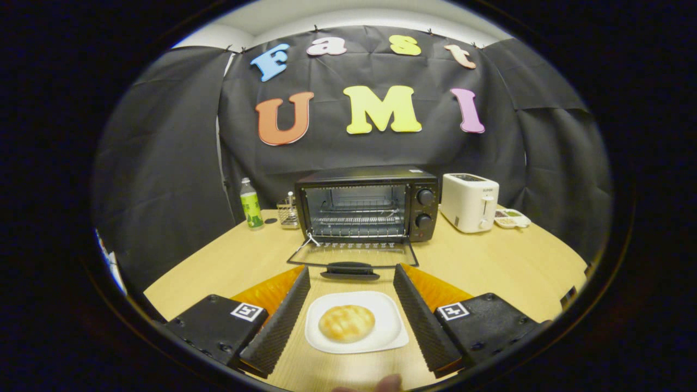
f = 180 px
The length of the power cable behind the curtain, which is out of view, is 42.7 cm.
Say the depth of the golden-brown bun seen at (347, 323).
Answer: approx. 161 mm
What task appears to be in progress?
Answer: Apparently placing bread in an oven
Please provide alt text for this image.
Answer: A fisheye view shows a two-jawed gripper over a table with various items, in front of a black curtain bearing colourful letters.
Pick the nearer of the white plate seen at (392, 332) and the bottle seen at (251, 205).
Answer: the white plate
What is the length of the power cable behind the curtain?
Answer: 42.7 cm
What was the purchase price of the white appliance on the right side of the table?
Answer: The purchase price cannot be determined from the photo.
